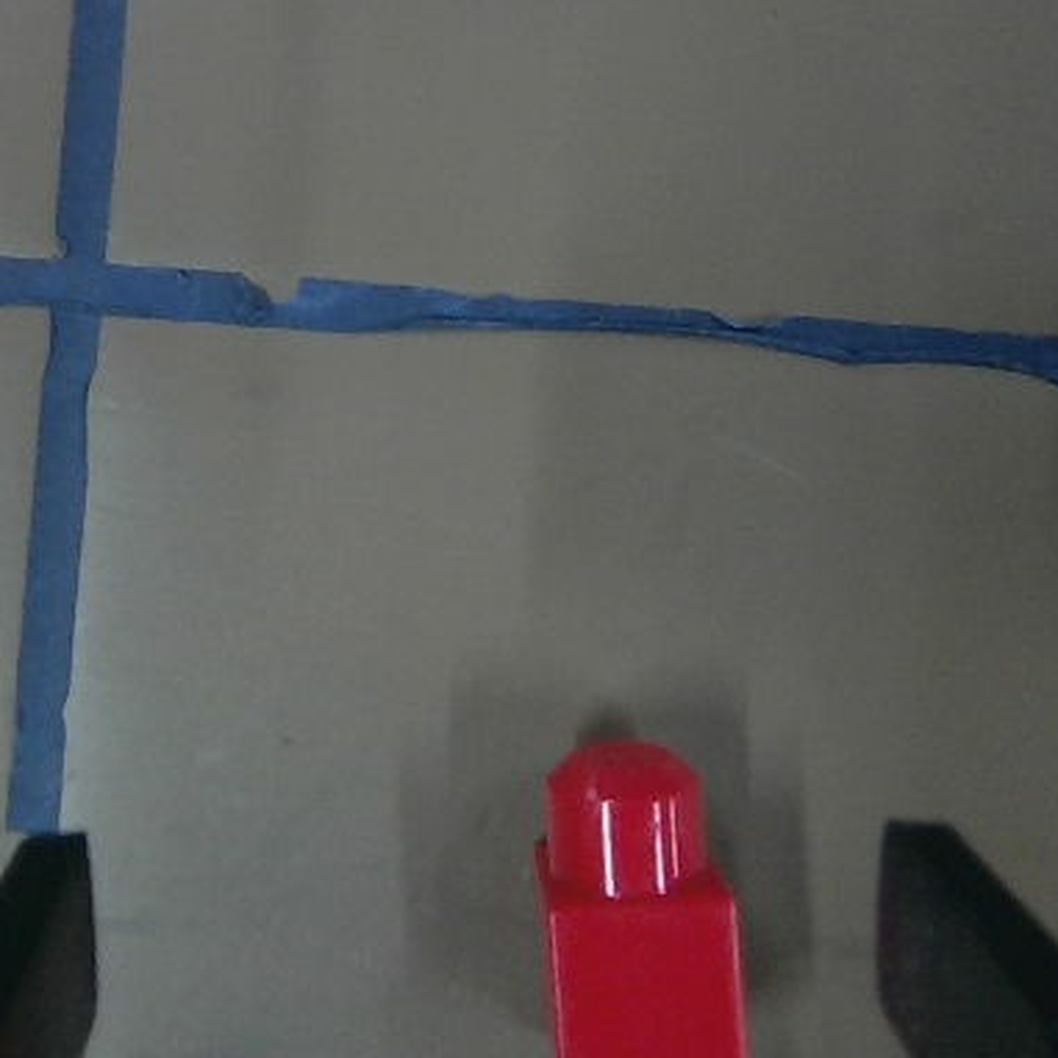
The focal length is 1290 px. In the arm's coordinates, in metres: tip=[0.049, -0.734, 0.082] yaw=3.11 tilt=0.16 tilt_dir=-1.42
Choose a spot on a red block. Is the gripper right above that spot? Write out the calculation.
Red block: at (640, 912)
Going straight down, the gripper lands at: (462, 720)
Error right in the image ≈ 0.028 m
Error up in the image ≈ -0.025 m
Image right, in the arm's axes = (cos(yaw), sin(yaw)) = (cos(3.11), sin(3.11)) = (-1.000, 0.032)
Image up, in the arm's axes = (-sin(yaw), cos(yaw)) = (-0.032, -1.000)
Move = error right * image right + error up * image up = 0.028 * (-1.000, 0.032) + (-0.025) * (-0.032, -1.000) = (-0.027, 0.026) m
New position = tip + move = (0.049, -0.734) + (-0.027, 0.026) = (0.022, -0.708) m
Length of the move = sqrt((-0.027)^2 + 0.026^2) = 0.037 m
Lined up (within 0.02 m)? 0.037 >= 0.02, so no
